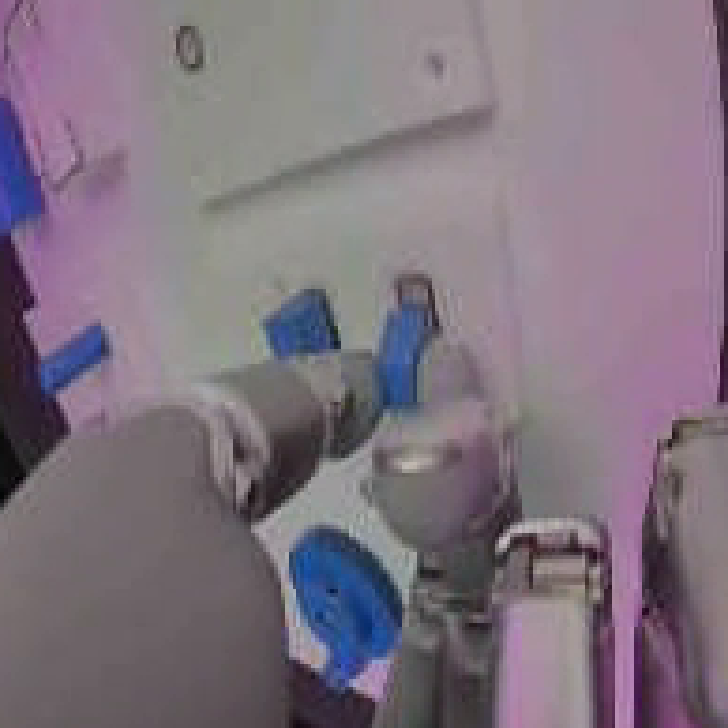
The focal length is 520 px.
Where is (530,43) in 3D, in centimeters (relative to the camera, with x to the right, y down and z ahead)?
(3.6, -5.8, 10.4)

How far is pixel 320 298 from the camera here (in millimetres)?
155

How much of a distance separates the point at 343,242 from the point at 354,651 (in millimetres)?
143

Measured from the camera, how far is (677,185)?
0.319 feet

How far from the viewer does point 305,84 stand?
0.430 ft

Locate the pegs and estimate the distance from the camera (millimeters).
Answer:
(298, 324), 149 millimeters

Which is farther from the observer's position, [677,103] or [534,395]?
[534,395]

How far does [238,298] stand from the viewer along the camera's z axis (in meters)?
0.18

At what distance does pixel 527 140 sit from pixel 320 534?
15.4 cm

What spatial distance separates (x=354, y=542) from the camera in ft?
0.68

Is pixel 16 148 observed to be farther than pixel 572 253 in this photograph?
Yes

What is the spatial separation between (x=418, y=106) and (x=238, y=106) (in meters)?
0.06

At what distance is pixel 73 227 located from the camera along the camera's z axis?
0.782ft

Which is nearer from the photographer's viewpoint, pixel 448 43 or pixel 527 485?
pixel 448 43

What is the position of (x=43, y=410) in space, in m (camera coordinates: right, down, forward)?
(-0.293, 0.025, 0.413)

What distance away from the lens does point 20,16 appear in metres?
0.17

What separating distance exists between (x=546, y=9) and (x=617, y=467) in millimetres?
93

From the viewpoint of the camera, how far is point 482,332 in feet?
0.44
